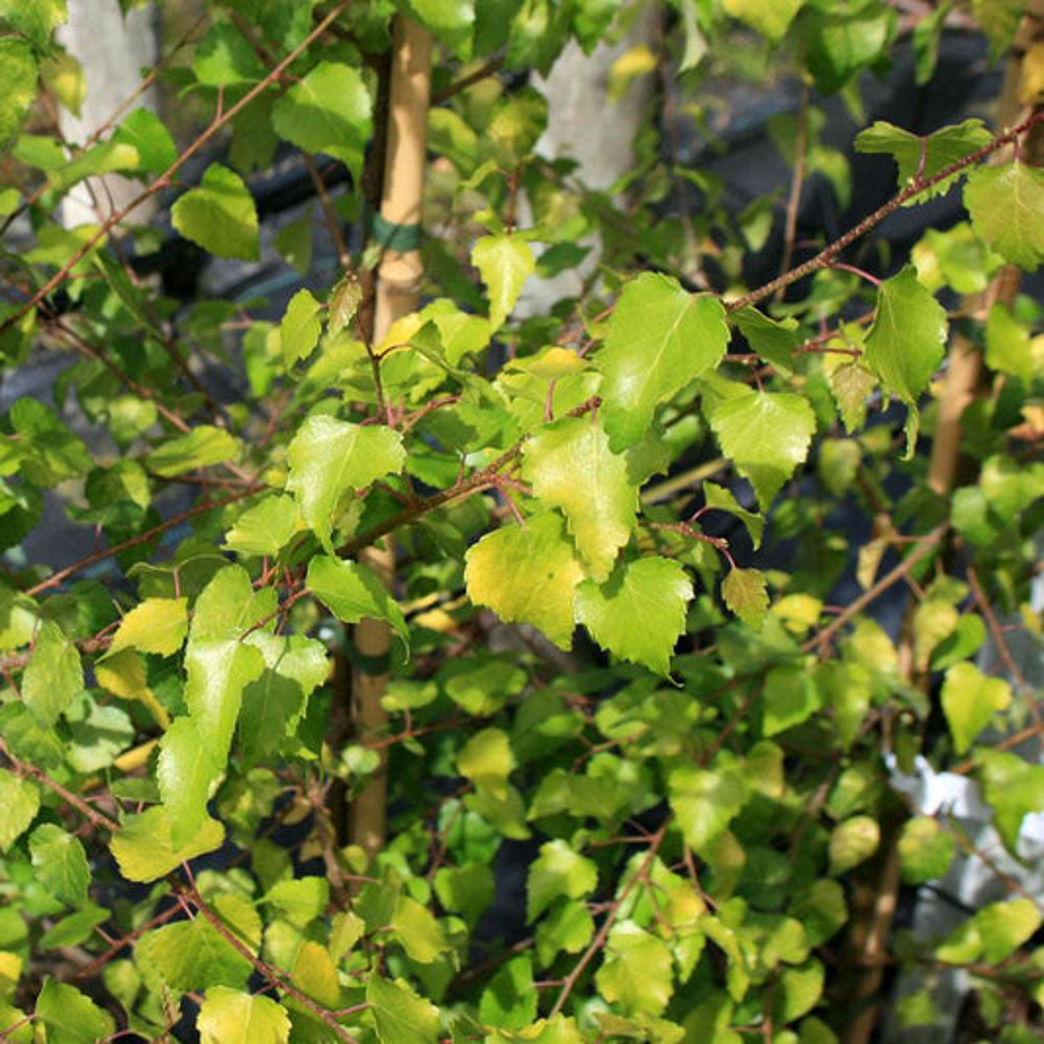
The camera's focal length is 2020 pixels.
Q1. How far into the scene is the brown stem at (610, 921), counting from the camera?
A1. 0.836 m

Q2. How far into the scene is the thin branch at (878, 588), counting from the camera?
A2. 0.969 m

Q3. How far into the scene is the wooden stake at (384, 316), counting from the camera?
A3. 0.833 m

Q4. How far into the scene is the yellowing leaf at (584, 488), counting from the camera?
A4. 0.595 m

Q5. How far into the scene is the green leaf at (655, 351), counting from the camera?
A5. 0.578 m

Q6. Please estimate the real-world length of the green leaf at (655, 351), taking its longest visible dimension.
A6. 0.048 m

